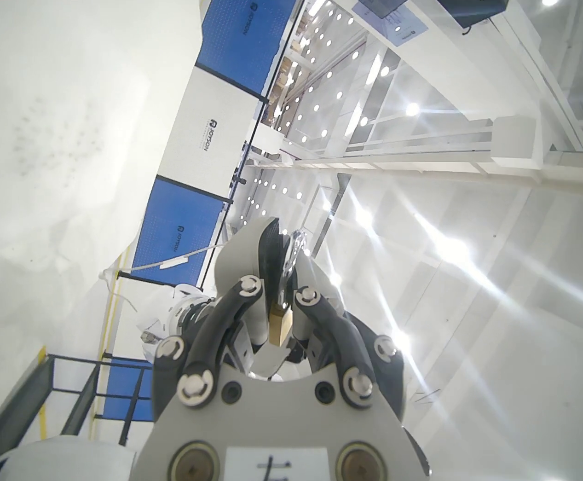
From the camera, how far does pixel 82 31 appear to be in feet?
0.48

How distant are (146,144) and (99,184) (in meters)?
0.18

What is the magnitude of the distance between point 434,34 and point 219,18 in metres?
2.77

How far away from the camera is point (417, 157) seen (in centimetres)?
490.8

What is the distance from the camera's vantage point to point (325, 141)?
7.85 metres

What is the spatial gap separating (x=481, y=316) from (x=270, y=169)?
8.90 metres

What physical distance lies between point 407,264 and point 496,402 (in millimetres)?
2945

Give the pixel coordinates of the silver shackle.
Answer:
(292, 253)

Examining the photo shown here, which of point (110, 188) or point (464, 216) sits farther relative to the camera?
point (464, 216)

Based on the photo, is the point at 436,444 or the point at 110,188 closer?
the point at 110,188

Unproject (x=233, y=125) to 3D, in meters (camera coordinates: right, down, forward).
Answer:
(-0.804, -1.578, 2.965)

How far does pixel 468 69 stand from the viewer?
2.96 metres

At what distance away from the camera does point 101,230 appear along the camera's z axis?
0.35m

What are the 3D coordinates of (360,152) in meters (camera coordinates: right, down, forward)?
(1.982, -2.541, 6.377)

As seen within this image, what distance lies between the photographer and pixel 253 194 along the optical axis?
33.575 ft

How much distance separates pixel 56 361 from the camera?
6.376 ft

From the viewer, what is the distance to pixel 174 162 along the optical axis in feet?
9.55

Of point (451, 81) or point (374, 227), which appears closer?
point (451, 81)
